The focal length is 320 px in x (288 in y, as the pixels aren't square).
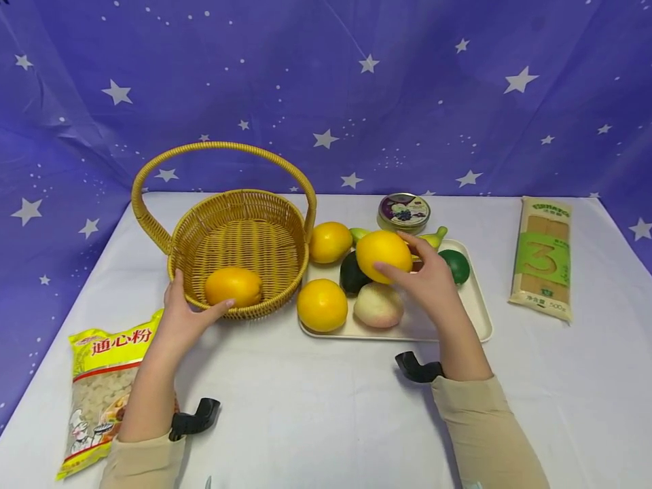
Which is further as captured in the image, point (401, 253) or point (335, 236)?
point (335, 236)

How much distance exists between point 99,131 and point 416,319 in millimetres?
638

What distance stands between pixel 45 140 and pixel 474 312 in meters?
0.742

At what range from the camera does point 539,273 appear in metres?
0.568

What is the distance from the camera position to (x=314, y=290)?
48.0 cm

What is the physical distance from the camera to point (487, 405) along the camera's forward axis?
0.359m

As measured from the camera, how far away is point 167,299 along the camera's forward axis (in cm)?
43.5

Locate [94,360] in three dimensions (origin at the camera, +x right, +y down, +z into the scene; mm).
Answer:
(-319, 177, 417)

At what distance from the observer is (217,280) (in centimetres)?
47.7

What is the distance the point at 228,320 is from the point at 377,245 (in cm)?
27.1

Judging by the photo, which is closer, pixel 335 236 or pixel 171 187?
pixel 335 236

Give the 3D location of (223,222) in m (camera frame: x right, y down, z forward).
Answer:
(-0.205, -0.049, 0.627)

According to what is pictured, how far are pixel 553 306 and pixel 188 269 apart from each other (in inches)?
23.97

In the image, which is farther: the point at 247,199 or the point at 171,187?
the point at 171,187

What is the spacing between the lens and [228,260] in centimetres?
57.7

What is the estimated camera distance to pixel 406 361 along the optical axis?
429mm

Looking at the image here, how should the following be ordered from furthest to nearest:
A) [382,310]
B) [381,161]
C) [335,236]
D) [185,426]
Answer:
[381,161] → [335,236] → [382,310] → [185,426]

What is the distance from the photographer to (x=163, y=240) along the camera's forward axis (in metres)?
0.492

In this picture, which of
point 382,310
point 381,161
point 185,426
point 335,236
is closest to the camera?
point 185,426

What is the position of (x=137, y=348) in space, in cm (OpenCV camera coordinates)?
(-26.3, 16.1, 42.9)

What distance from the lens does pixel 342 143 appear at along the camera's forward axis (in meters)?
0.596

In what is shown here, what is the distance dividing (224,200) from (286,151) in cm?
15.9

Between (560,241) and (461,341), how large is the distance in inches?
15.37
